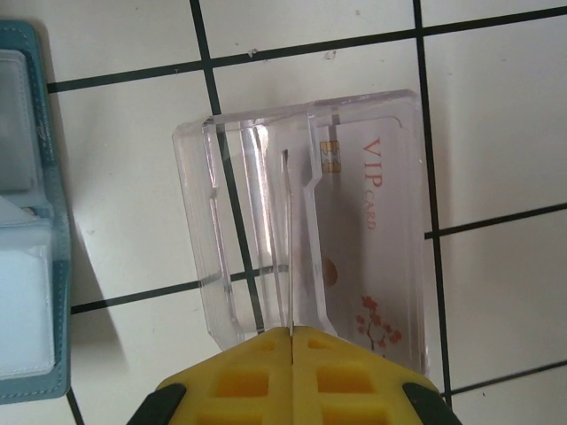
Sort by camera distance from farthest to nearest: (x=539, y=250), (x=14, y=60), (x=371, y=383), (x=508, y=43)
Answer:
1. (x=539, y=250)
2. (x=508, y=43)
3. (x=14, y=60)
4. (x=371, y=383)

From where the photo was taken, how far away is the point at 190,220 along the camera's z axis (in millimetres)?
166

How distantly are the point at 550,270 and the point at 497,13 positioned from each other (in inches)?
5.59

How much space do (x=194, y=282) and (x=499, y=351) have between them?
0.181 metres

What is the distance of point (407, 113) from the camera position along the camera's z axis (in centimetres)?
10.5

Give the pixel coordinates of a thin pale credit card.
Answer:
(288, 249)

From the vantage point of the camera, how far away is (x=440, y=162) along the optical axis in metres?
0.177

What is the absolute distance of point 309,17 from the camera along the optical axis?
0.511ft

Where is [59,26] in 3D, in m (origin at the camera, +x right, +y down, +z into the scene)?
(-0.093, -0.079, 0.144)

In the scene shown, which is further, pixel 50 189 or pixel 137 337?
pixel 137 337

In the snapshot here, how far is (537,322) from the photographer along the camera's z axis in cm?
20.5

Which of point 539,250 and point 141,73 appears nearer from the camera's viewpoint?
point 141,73

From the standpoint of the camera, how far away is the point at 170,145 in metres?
0.159

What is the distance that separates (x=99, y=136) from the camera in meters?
0.154

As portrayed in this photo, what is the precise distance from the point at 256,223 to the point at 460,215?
0.108 m

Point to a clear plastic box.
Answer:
[231, 230]

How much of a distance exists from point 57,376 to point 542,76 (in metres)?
0.268

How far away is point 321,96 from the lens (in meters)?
0.163

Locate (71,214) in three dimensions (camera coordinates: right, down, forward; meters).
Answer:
(-0.097, -0.001, 0.159)
